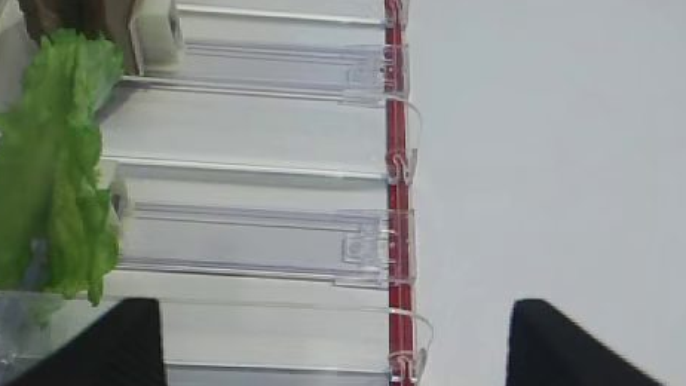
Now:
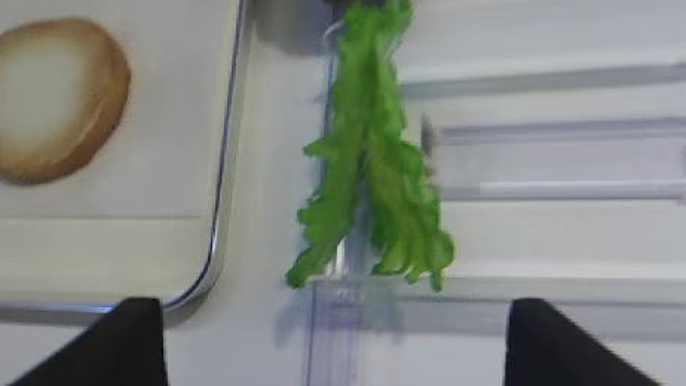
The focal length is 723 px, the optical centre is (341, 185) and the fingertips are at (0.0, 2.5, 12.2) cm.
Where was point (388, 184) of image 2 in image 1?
[66, 205]
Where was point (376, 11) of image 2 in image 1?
[84, 37]
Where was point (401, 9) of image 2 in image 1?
[113, 53]
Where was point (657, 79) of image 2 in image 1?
[329, 187]
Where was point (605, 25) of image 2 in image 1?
[294, 141]
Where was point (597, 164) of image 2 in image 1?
[271, 247]
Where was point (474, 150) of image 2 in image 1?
[163, 225]
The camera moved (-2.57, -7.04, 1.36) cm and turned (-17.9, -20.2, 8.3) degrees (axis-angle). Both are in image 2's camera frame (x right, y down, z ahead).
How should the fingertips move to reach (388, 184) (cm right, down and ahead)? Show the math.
Same point in image 1: (66, 205)
Lens distortion: small
Corrected for the turn = (66, 205) rotated by (17.9, 20.2, -8.3) degrees = (319, -1)
Disparity in y = -1 - 184 = -185 px
Pixels from centre = -1 - 185 = -186 px
Depth = (focal length · move down - pixels from centre · move ahead) / disparity = (723 · (-7.04) - (-186) · 1.36) / (-185) = (-5089.92 - (-252.96)) / (-185) = -4836.96 / (-185) = 26.1 cm
Right of the camera = (x - centre x) · depth / focal length = (388 - 341) · 26.1 / 723 = 1.7 cm
Down from the camera = (y - centre y) · depth / focal length = (184 - 185) · 26.1 / 723 = 0.0 cm
From the fingertips = (right, down, depth) - fingertips = (1.7, 0.0, 26.1) - (0.0, 2.5, 12.2) = (1.7, -2.5, 13.9) cm
Between the fingers? no
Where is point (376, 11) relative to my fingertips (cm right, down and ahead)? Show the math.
Same point in image 1: (84, 37)
Lens distortion: small
Corrected for the turn = (84, 37) rotated by (17.9, 20.2, -8.3) degrees = (301, -181)
Disparity in y = -181 - 11 = -192 px
Pixels from centre = -181 - 185 = -366 px
Depth = (focal length · move down - pixels from centre · move ahead) / disparity = (723 · (-7.04) - (-366) · 1.36) / (-192) = (-5089.92 - (-497.76)) / (-192) = -4592.16 / (-192) = 23.9 cm
Right of the camera = (x - centre x) · depth / focal length = (376 - 341) · 23.9 / 723 = 1.2 cm
Down from the camera = (y - centre y) · depth / focal length = (11 - 185) · 23.9 / 723 = -5.8 cm
From the fingertips = (right, down, depth) - fingertips = (1.2, -5.8, 23.9) - (0.0, 2.5, 12.2) = (1.2, -8.3, 11.7) cm
Between the fingers? no
